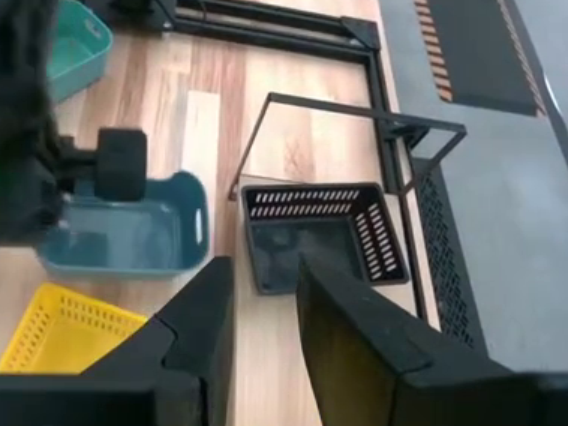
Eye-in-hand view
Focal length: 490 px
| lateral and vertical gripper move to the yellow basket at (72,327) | left by 161 mm, then down by 242 mm |
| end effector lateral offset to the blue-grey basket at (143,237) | left by 96 mm |
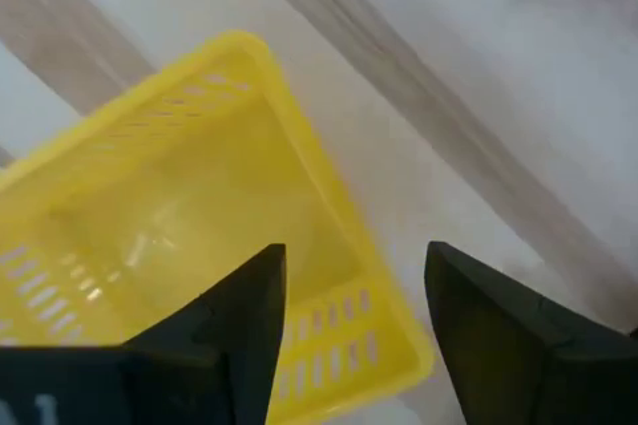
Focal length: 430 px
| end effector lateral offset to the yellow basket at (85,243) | left by 118 mm |
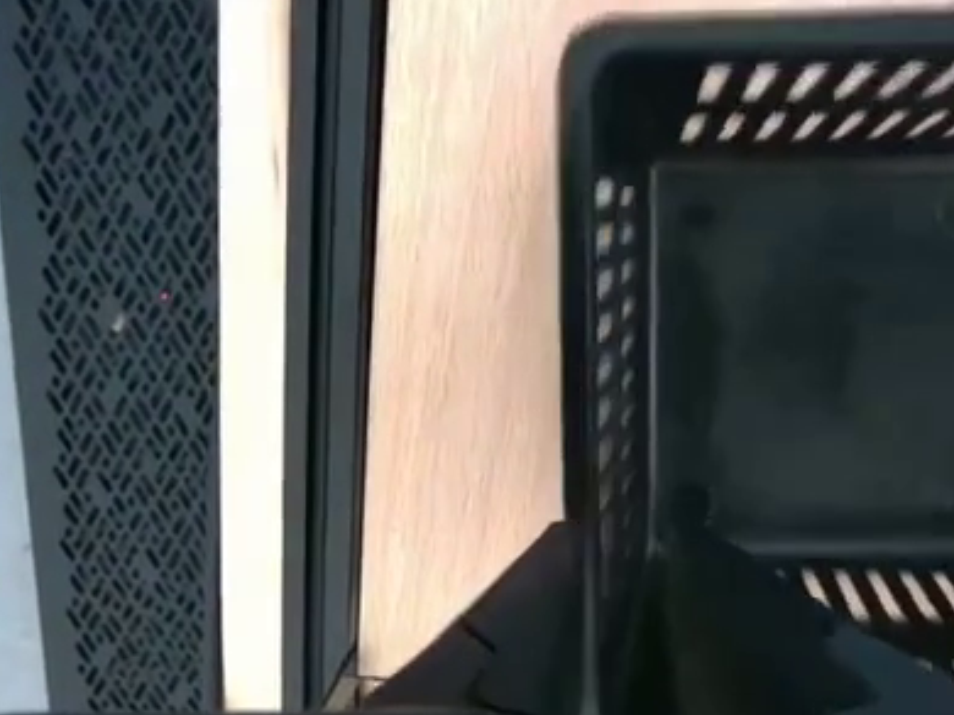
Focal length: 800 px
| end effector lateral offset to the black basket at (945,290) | right by 74 mm |
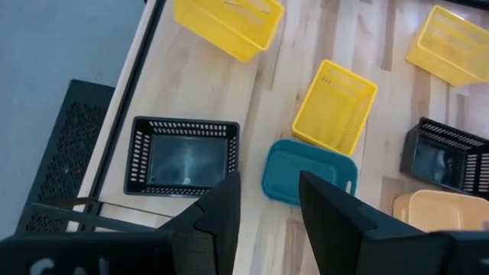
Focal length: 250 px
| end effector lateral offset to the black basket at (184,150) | left by 116 mm |
